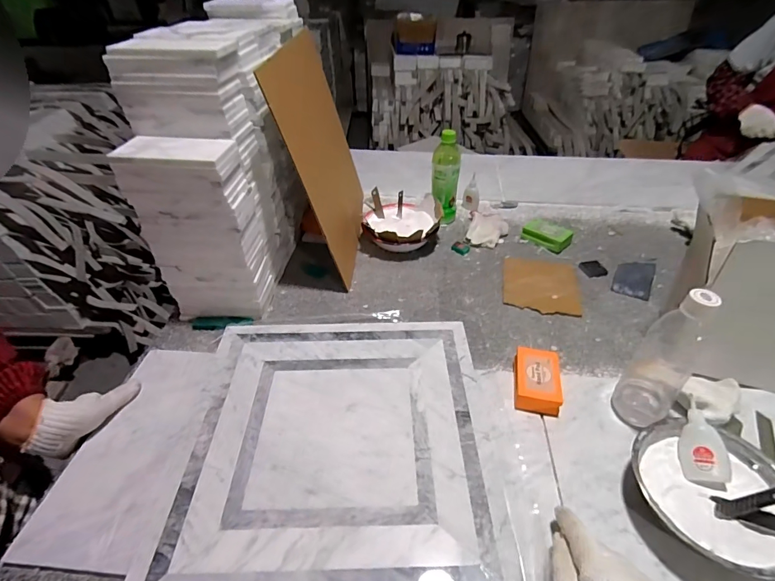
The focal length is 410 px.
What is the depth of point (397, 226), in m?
0.853
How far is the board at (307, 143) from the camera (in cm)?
81.7
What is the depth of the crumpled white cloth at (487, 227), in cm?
94.3
